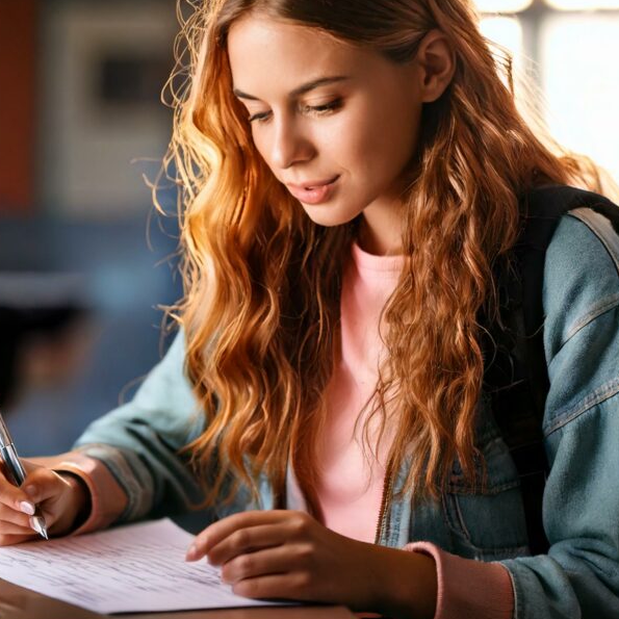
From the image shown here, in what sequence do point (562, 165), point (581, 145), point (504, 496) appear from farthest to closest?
point (581, 145)
point (562, 165)
point (504, 496)

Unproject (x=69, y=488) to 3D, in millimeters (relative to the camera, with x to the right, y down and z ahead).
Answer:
(-224, 167, 1066)

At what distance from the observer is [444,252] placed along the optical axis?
1114 millimetres

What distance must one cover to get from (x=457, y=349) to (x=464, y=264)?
9cm

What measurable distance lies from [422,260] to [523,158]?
0.16 m

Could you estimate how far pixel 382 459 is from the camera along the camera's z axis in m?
1.13

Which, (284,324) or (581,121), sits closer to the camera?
(284,324)

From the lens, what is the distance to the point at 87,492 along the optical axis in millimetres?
1097

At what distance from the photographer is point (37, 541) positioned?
1025 millimetres

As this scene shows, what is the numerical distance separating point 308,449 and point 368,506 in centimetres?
10

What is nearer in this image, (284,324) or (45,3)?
(284,324)

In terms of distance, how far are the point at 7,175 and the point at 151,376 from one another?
4.74m

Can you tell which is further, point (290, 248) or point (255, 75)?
point (290, 248)

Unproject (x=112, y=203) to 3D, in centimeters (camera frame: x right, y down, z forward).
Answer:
(-99, -54, 573)

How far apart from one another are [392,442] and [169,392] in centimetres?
32

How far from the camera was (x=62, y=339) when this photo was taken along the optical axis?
5.20 metres

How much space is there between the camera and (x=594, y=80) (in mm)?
5345

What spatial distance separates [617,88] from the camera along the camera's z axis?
533 cm

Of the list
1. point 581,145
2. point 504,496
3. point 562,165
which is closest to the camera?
point 504,496

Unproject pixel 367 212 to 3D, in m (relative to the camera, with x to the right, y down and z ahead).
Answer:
(0.06, -0.11, 1.24)

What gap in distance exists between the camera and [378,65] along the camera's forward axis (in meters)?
1.09

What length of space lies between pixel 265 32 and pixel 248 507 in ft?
1.66

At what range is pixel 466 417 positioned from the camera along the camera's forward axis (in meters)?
1.02
